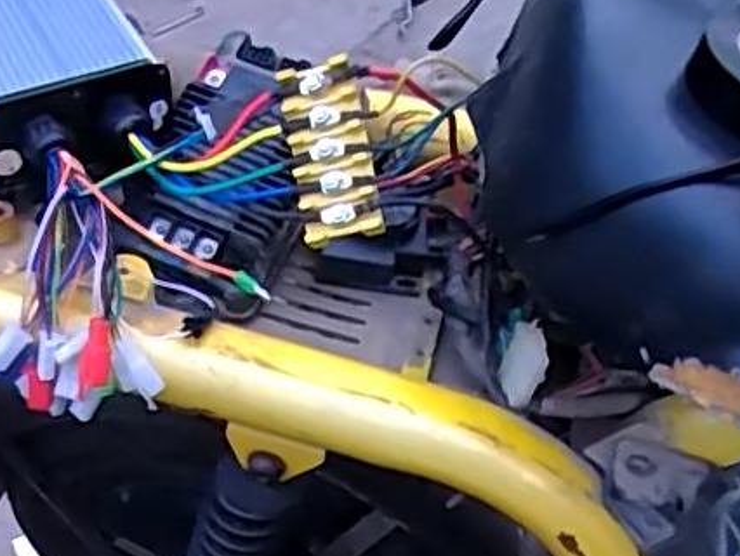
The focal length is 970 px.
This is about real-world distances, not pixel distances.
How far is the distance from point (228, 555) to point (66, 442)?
0.600ft

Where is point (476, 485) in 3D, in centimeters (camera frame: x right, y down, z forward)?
(4.8, 9.6, 45.1)

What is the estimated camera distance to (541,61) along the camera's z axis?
0.398 metres

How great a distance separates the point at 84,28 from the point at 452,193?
26.9 centimetres

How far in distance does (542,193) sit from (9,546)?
0.796m

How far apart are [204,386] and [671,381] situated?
0.205 m

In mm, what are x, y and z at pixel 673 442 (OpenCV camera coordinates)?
(145, 81, 487)

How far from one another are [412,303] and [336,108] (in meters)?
0.141

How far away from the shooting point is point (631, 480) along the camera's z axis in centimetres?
46.1

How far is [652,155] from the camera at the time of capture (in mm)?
344

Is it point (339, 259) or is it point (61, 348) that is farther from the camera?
point (339, 259)

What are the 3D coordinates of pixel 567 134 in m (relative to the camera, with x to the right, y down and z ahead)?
(0.069, -0.051, 0.362)

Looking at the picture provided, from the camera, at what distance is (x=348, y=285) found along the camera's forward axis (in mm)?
556

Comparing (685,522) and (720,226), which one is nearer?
(720,226)

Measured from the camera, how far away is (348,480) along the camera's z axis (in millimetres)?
608

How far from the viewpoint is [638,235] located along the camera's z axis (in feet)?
1.143

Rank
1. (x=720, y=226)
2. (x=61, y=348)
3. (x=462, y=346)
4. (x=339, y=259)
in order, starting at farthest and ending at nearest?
1. (x=339, y=259)
2. (x=462, y=346)
3. (x=61, y=348)
4. (x=720, y=226)

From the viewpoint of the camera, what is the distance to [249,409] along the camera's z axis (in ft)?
1.477

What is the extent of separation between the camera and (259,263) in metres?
0.513

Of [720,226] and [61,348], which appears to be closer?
[720,226]

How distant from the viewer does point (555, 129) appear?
37.0cm

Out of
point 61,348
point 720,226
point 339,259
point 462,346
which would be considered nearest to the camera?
point 720,226

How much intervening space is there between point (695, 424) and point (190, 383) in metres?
0.246
